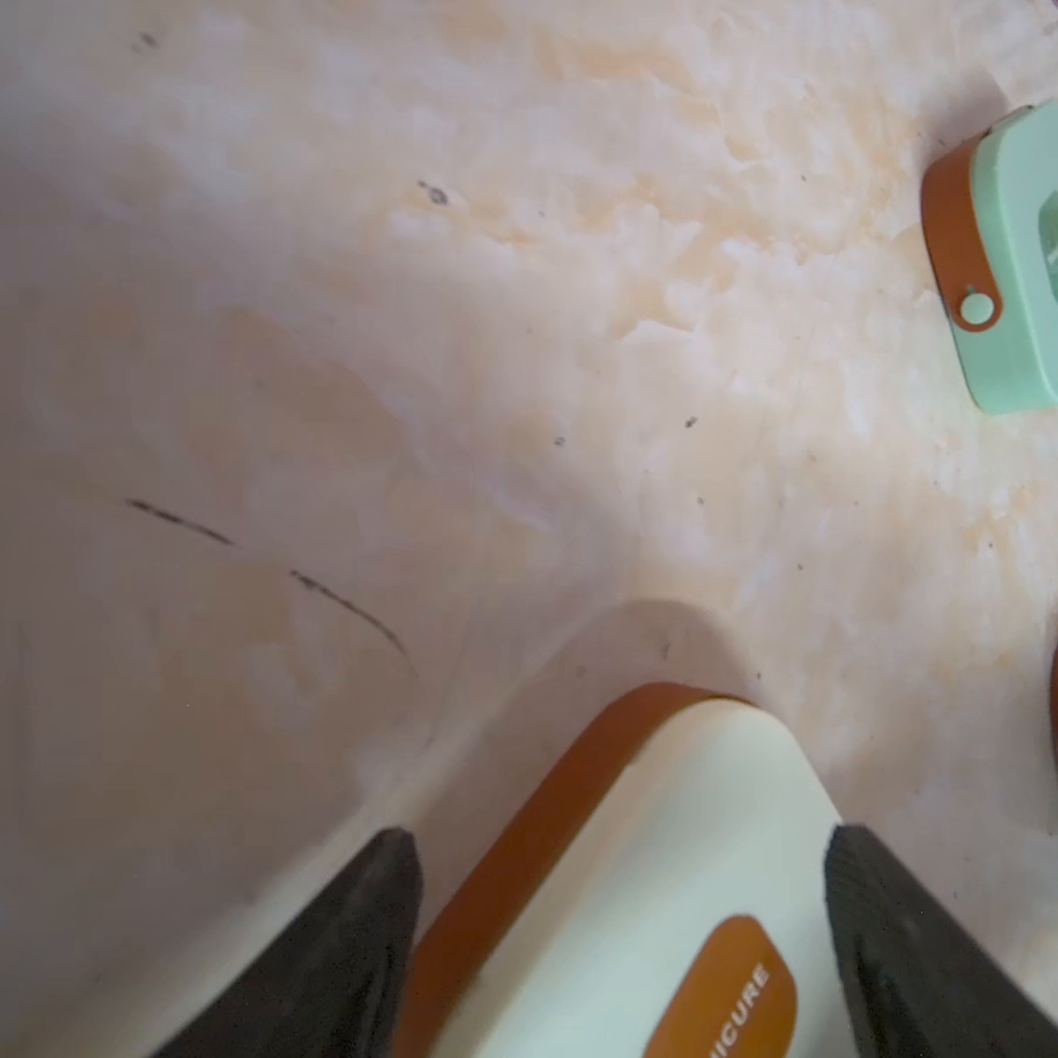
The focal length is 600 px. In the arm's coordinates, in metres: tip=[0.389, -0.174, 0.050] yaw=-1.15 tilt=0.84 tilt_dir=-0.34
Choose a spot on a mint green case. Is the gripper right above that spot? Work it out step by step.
Mint green case: pixel (1031, 358)
Going straight down, the gripper lands at: (519, 800)
Offset right in the image: about 0.202 m
Offset up in the image: about 0.122 m
Image right, in the arm's axes = (cos(yaw), sin(yaw)) = (cos(-1.15), sin(-1.15)) = (0.408, -0.913)
Image up, in the arm's axes = (-sin(yaw), cos(yaw)) = (0.913, 0.408)
Move = offset right * image right + offset up * image up = 0.202 * (0.408, -0.913) + 0.122 * (0.913, 0.408) = (0.194, -0.135) m
Goal = tip + move = (0.389, -0.174) + (0.194, -0.135) = (0.583, -0.309) m
Length of the move = sqrt(0.194^2 + (-0.135)^2) = 0.236 m
Lined up (within 0.02 m)? 0.236 >= 0.02, so no
